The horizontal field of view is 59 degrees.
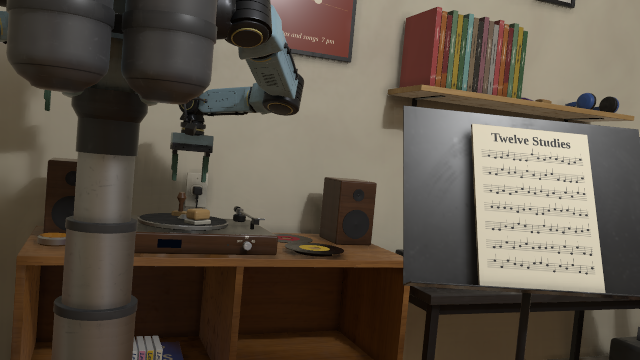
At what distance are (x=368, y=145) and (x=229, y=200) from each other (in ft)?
1.833

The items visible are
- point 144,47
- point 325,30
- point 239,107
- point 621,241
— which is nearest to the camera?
point 144,47

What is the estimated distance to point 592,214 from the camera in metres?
1.019

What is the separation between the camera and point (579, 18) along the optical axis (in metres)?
2.421

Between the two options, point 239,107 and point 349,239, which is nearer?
point 239,107

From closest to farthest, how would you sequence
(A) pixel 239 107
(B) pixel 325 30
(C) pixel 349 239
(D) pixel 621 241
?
(D) pixel 621 241 → (A) pixel 239 107 → (C) pixel 349 239 → (B) pixel 325 30

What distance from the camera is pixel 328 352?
1833 millimetres

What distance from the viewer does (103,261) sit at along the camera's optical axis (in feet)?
3.195

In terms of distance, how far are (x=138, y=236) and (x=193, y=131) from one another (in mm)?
304

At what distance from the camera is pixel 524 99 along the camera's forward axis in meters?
2.190

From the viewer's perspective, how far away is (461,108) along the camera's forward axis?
7.338 feet

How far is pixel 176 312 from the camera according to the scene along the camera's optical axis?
1844 millimetres

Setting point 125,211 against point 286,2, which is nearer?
point 125,211

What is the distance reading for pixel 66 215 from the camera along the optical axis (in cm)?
150.7

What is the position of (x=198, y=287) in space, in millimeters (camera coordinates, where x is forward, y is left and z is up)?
(1864, 403, -357)

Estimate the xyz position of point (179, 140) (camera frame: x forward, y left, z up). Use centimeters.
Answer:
(153.5, 38.4, 10.8)

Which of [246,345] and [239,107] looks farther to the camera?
[246,345]

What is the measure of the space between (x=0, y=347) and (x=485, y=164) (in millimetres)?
1533

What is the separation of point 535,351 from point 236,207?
5.119 ft

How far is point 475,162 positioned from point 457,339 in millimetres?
1503

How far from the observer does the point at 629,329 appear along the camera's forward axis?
268.9cm

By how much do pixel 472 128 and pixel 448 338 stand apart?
58.63 inches

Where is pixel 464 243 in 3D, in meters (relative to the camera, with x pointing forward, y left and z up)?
(0.994, -0.256, -0.112)
